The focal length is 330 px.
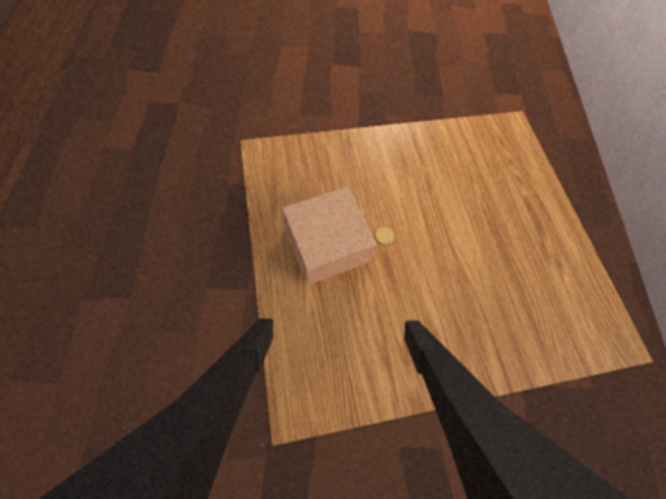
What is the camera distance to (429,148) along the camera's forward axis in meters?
0.479

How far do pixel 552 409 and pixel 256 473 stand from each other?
310 millimetres

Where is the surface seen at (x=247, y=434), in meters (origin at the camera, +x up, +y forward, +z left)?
(-0.182, 0.329, 0.084)

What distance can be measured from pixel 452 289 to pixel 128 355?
0.365 metres

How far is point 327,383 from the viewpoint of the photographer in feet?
1.147

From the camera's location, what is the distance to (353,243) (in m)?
0.354

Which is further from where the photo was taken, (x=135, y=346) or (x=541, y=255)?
(x=541, y=255)

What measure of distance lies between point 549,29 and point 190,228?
27.70 inches

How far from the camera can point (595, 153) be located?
0.496m

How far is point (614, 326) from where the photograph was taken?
1.290ft

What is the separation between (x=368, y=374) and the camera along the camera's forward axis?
35.6 cm

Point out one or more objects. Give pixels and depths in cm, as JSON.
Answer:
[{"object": "coin", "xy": [384, 235], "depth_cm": 41.8}, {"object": "box", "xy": [328, 234], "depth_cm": 35.6}]

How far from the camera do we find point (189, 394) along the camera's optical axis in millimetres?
96

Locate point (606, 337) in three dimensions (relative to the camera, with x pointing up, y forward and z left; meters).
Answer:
(-0.102, 0.388, -0.317)

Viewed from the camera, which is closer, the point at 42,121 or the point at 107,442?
the point at 107,442

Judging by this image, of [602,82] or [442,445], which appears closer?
[442,445]

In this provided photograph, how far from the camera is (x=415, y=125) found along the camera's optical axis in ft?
1.622

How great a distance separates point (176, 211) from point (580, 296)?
50.7 cm
